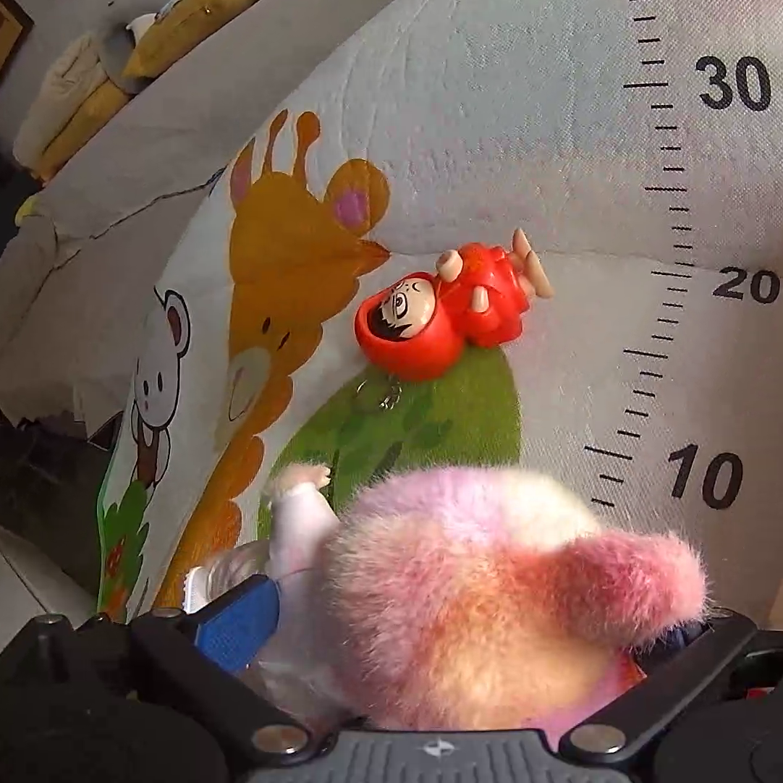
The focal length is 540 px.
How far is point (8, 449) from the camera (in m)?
1.478
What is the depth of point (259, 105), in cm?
90.2
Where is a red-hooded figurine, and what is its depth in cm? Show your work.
Location: (417, 324)
Edges: (364, 352), (541, 265)
Span in the image = sqrt((541 - 364)^2 + (352 - 265)^2) = 197 px
Real span: about 8.9 cm
Depth = focal length * real span / span in the image = 540 * 8.9 / 197 = 24.4 cm
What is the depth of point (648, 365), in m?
0.216
